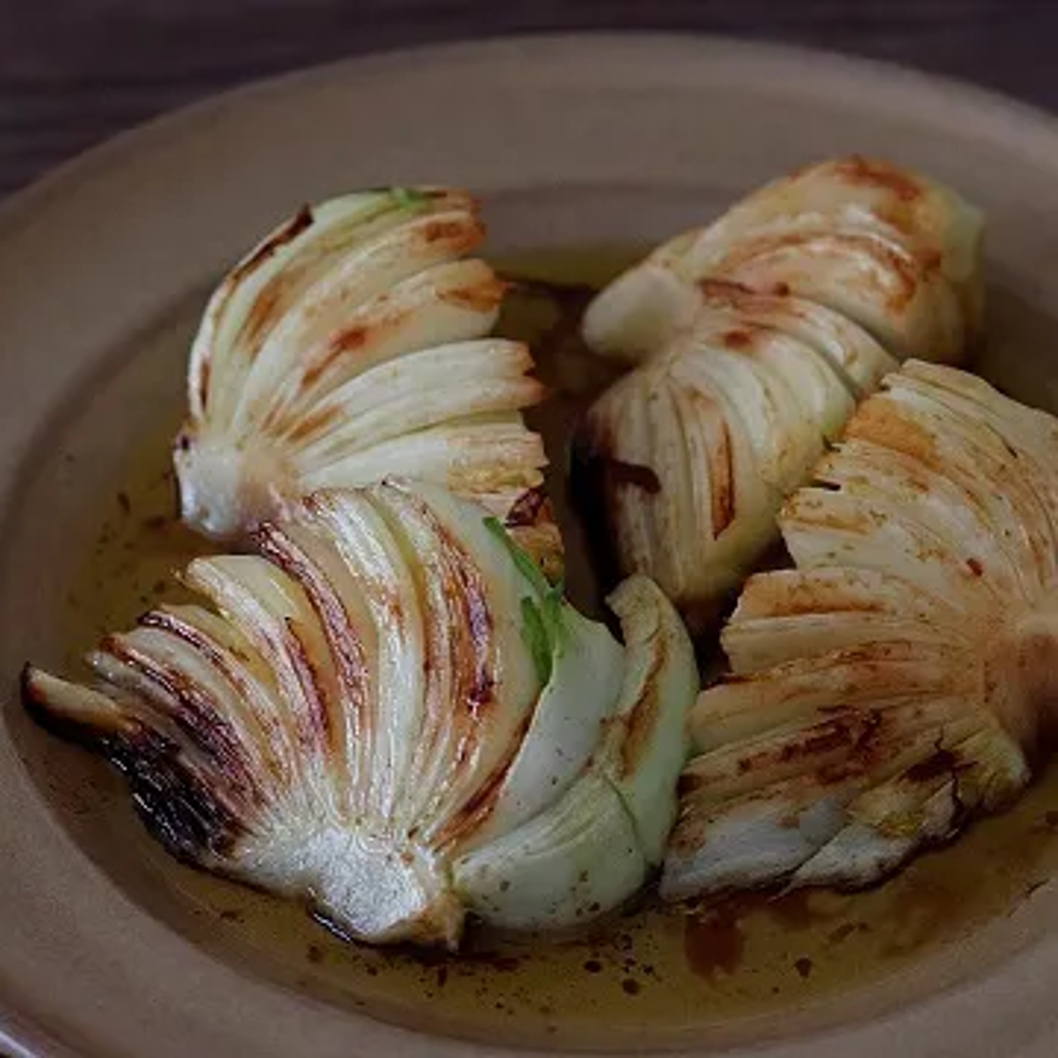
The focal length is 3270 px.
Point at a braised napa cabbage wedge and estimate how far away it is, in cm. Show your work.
Position in the image: (395, 718)
Opposite edges: (30, 671), (683, 759)
Span in the image = sqrt((683 - 30)^2 + (759 - 671)^2) = 659 px
True span: about 12.0 cm
Distance from the camera = focal length * true span / span in the image = 3270 * 12.0 / 659 = 59.5 cm
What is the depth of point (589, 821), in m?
0.584
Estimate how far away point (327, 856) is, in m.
0.594
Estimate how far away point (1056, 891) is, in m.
0.593
